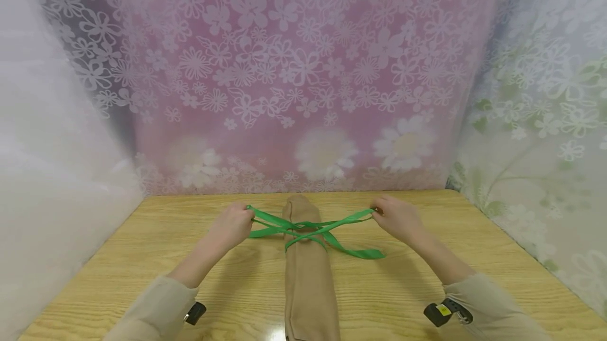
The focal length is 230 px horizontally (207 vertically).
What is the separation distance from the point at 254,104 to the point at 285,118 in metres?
0.086

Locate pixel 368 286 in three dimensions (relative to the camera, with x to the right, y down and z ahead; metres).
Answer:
(0.140, 0.254, 0.448)

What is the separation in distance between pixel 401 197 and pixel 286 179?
35.9 centimetres

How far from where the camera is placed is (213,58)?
1.648 feet

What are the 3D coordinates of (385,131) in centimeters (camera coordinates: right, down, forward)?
(23.7, -11.6, 61.5)

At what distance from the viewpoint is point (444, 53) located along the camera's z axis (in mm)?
508

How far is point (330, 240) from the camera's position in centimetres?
54.2

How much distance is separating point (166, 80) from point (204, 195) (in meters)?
0.372

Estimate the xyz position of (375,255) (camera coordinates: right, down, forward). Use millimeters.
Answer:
(177, 214, 516)

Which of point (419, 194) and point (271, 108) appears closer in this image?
point (271, 108)

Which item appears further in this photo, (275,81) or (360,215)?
(275,81)

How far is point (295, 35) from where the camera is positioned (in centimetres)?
49.3

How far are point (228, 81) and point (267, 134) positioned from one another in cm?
16.7

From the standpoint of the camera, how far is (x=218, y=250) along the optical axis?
354 mm

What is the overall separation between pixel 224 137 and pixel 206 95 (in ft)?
0.403

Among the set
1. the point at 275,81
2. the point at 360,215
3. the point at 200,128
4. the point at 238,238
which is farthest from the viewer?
the point at 200,128

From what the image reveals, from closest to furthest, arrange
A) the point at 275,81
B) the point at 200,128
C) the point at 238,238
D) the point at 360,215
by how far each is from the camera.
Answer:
the point at 238,238 < the point at 360,215 < the point at 275,81 < the point at 200,128

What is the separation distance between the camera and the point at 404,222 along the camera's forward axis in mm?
380

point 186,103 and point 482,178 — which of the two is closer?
point 186,103

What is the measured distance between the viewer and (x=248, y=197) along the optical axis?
70.2 cm

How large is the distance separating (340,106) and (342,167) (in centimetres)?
20.1

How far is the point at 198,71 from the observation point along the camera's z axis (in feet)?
1.684

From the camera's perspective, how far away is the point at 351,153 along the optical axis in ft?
2.156
